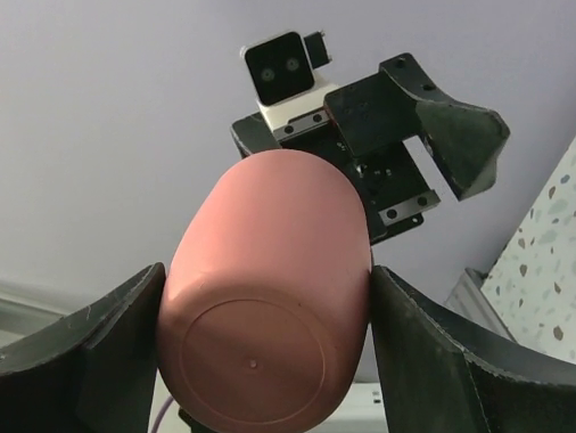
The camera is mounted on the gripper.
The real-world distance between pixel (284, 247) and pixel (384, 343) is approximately 38 mm.
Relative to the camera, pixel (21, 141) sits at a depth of 665 mm.
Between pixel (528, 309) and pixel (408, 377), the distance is 621 mm.
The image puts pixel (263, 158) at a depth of 172 mm.
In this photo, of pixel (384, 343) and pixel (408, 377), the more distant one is pixel (384, 343).
